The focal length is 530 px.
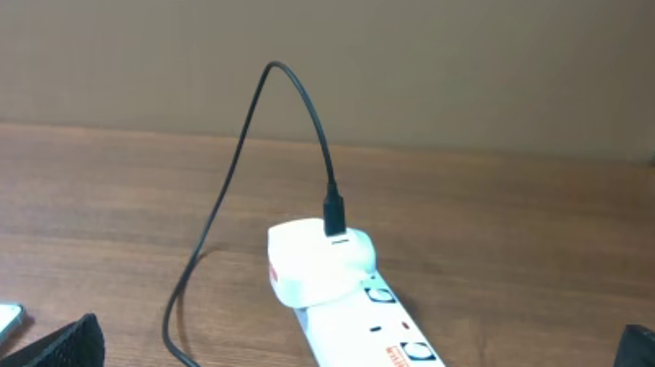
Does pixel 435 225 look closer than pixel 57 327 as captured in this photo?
No

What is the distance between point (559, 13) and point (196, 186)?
1.403 ft

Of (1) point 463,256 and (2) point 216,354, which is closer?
(2) point 216,354

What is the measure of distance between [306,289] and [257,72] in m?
0.36

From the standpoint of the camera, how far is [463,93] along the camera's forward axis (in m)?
0.61

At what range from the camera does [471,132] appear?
63.0 centimetres

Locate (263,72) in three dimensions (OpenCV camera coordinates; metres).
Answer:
(-0.074, -0.131, 0.624)

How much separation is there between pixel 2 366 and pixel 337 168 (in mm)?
515

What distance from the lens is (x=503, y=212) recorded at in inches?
19.95

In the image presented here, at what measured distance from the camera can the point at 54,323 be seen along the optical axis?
37.5cm

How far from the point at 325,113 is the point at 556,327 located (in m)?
0.37

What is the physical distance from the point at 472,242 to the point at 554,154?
0.789 ft

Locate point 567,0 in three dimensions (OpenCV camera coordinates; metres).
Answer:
(0.258, -0.196, 0.543)

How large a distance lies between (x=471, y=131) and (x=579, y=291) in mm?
271

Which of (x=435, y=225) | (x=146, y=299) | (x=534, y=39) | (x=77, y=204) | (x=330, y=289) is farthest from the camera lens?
(x=534, y=39)

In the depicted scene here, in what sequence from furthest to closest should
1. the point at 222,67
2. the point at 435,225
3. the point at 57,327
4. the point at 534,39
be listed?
1. the point at 222,67
2. the point at 534,39
3. the point at 435,225
4. the point at 57,327

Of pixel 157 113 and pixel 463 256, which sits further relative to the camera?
pixel 157 113

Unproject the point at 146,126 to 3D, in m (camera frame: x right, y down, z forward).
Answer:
(-0.229, -0.073, 0.684)

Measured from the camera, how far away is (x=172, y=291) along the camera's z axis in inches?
15.90

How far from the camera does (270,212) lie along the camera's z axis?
0.51m

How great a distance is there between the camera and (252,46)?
61.6 centimetres

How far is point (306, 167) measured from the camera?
0.59 meters

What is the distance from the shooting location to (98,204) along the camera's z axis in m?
0.52
